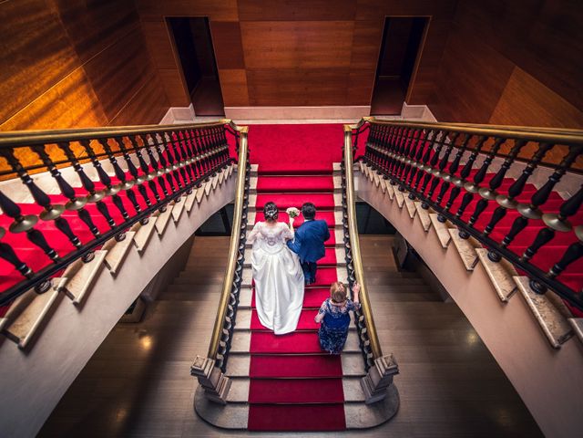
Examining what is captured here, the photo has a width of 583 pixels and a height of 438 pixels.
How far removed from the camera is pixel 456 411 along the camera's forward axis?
3760 mm

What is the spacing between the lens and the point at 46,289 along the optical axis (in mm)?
1718

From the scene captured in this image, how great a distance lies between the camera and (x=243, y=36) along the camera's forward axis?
5.59 metres

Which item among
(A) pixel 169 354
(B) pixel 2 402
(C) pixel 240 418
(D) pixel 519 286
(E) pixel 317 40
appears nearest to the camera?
(B) pixel 2 402

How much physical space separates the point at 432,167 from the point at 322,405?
2.99 m

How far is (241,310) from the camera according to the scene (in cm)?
378

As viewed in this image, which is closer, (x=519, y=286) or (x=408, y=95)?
(x=519, y=286)

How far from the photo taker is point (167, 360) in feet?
14.9

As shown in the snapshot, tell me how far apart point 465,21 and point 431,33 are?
656 mm

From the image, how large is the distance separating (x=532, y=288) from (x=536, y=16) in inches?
150

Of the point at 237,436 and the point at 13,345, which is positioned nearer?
the point at 13,345

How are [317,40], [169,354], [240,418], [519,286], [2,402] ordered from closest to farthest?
[2,402]
[519,286]
[240,418]
[169,354]
[317,40]

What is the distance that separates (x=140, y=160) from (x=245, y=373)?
2.70 meters

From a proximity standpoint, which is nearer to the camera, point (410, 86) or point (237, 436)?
point (237, 436)

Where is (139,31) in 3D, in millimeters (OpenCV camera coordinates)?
(-2949, -3640, 5383)

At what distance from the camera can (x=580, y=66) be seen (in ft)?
9.78

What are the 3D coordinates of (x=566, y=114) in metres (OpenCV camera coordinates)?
(3.13, -1.19, 3.16)

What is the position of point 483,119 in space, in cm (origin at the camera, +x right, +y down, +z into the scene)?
(315, -162, 455)

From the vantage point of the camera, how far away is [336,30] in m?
5.51

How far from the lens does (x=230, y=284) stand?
3.48m

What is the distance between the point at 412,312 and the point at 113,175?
222 inches

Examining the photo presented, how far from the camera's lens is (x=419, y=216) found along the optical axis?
2928 mm

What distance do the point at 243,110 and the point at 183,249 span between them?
3971 mm
